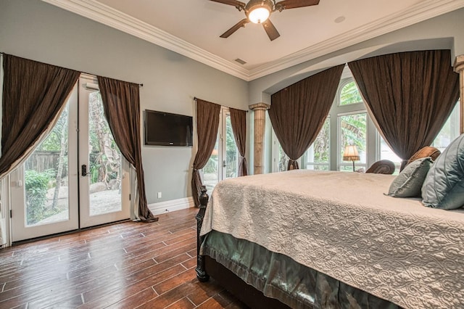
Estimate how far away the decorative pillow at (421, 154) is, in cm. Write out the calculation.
Endpoints: (410, 157), (440, 153)
Real size ≈ 28.4 cm
Apparent size = √((440 − 410)² + (157 − 153)²) = 30 px
Focal length ≈ 200 px
Distance = focal length × real size / apparent size = 200 × 28.4 / 30 = 189.3 cm
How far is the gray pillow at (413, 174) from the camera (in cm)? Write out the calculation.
Endpoints: (387, 194), (430, 157)
Real size ≈ 33.2 cm
Apparent size = √((430 − 387)² + (194 − 157)²) = 57 px
Distance = focal length × real size / apparent size = 200 × 33.2 / 57 = 116.5 cm
